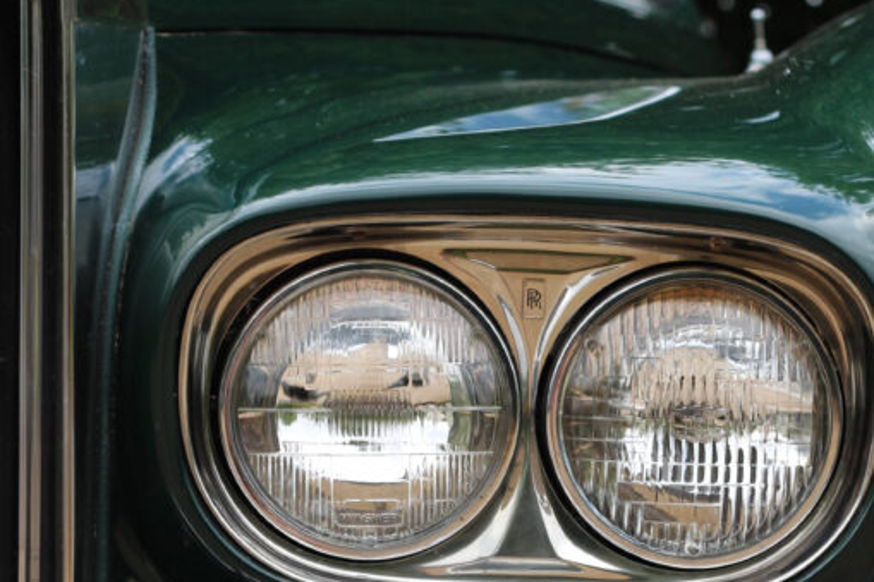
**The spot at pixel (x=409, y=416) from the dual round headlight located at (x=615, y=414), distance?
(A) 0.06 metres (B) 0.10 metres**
B

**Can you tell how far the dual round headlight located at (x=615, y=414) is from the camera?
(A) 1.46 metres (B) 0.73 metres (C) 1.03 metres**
A

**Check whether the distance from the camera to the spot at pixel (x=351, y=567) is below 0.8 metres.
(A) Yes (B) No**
B

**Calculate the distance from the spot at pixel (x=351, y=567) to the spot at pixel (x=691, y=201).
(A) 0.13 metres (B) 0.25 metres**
B

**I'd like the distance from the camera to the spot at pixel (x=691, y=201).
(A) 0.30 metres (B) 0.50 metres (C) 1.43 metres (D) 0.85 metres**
C

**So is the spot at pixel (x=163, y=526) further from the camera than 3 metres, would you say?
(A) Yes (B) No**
B

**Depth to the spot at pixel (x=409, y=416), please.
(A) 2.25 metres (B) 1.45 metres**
B

